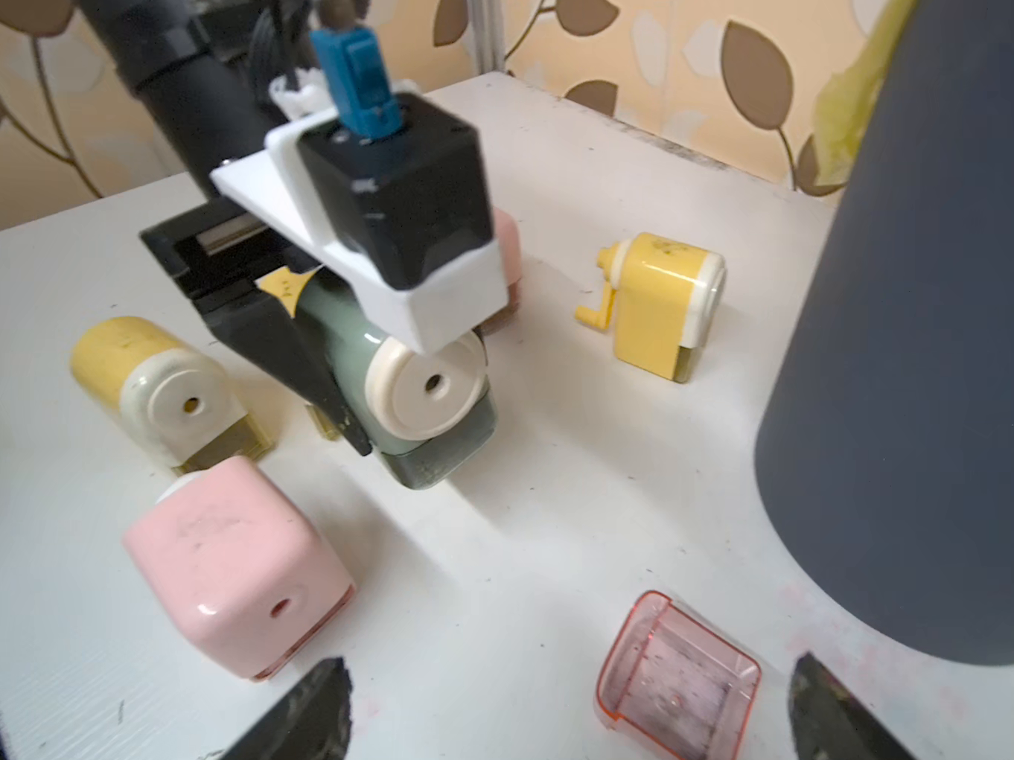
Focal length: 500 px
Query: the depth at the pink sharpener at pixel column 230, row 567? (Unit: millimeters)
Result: 195mm.
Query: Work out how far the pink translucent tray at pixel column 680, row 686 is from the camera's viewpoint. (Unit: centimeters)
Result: 24.5cm.
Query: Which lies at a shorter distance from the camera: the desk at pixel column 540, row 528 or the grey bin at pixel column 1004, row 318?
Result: The grey bin.
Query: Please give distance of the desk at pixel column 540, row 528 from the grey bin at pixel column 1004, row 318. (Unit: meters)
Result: 0.226m.
